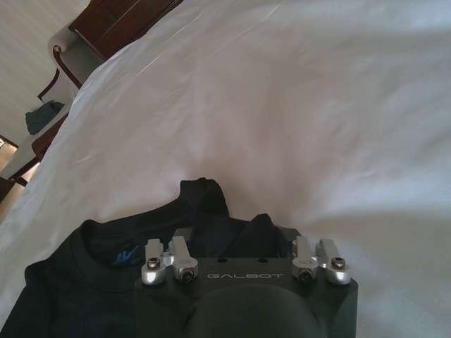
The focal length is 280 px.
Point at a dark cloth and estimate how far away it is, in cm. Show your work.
Position in the image: (38, 119)
Edges: (27, 125), (61, 108)
Apparent size = √((61 − 27)² + (125 − 108)²) = 38 px
Real size ≈ 42.2 cm
Depth = focal length × real size ÷ apparent size = 280 × 42.2 ÷ 38 = 310.9 cm
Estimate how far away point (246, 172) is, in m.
0.261
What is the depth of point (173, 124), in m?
0.408
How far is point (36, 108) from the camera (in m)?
3.437
